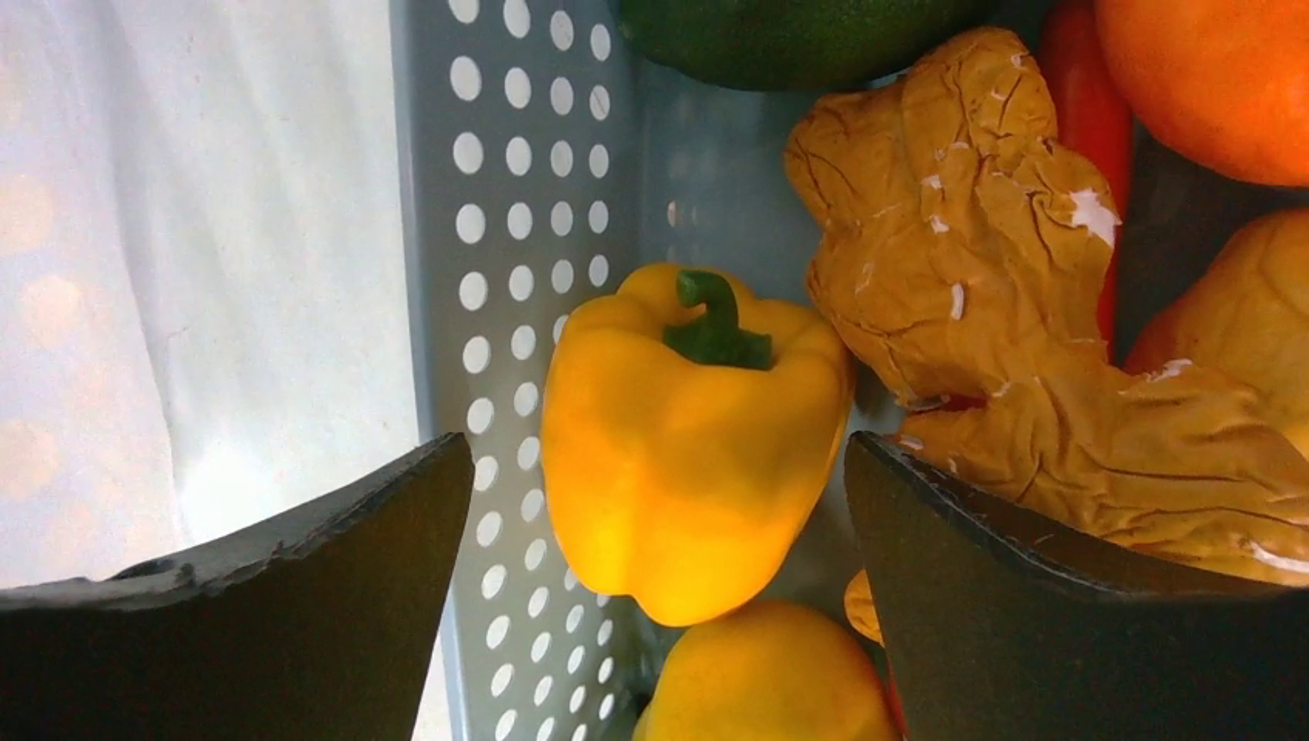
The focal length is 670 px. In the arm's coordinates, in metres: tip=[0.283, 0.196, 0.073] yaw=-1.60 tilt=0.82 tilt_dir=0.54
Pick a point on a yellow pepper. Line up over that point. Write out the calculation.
Yellow pepper: at (687, 448)
Where the gripper would land: (657, 449)
Offset right in the image: about 0.014 m
Offset up in the image: about 0.006 m
Image right, in the arm's axes = (cos(yaw), sin(yaw)) = (cos(-1.60), sin(-1.60)) = (-0.029, -1.000)
Image up, in the arm's axes = (-sin(yaw), cos(yaw)) = (1.000, -0.029)
Move = offset right * image right + offset up * image up = 0.014 * (-0.029, -1.000) + 0.006 * (1.000, -0.029) = (0.006, -0.014) m
Goal = tip + move = (0.283, 0.196) + (0.006, -0.014) = (0.289, 0.182) m
Distance to move = sqrt(0.006^2 + (-0.014)^2) = 0.015 m
Lined up before the move (within 0.02 m)? 0.015 < 0.02, so yes
